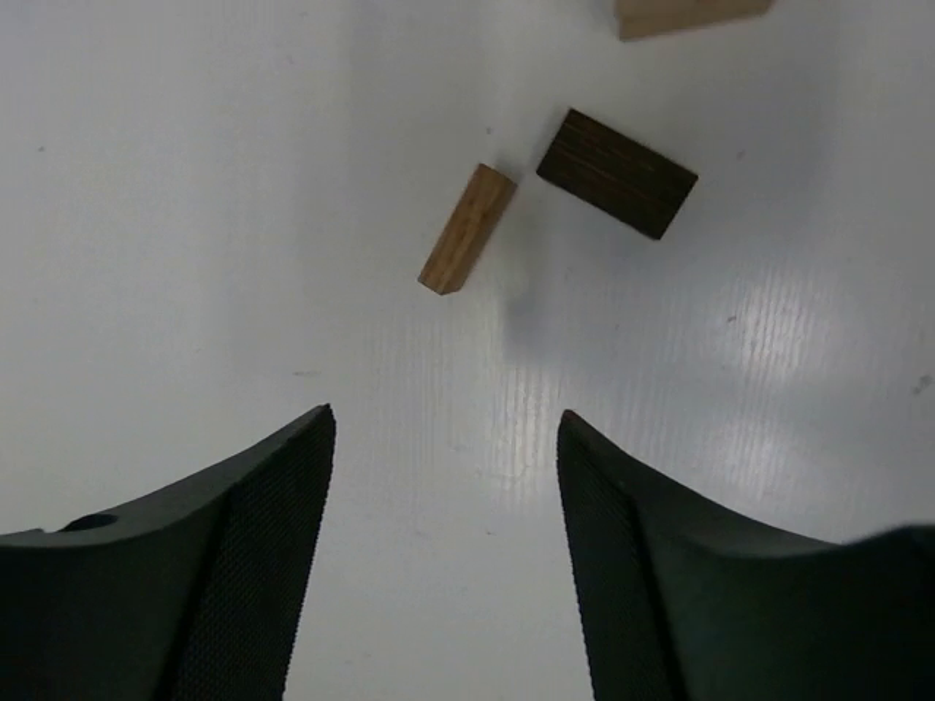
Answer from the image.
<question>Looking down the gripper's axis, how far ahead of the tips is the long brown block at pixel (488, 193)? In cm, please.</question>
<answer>13.1</answer>
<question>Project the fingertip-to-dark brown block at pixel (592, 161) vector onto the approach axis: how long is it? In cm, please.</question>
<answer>13.1</answer>
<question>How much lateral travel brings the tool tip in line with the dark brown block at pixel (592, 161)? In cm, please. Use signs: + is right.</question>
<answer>5.7</answer>
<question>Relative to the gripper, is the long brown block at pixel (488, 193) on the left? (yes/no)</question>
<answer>No</answer>
